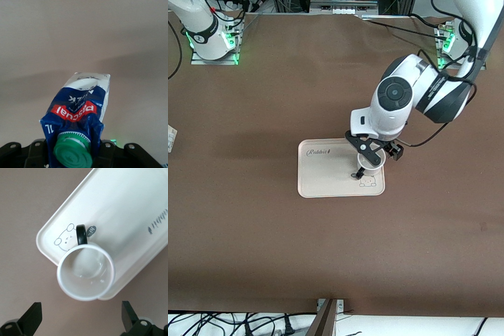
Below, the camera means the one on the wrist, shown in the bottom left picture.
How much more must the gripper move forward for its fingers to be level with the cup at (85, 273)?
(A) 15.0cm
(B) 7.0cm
A

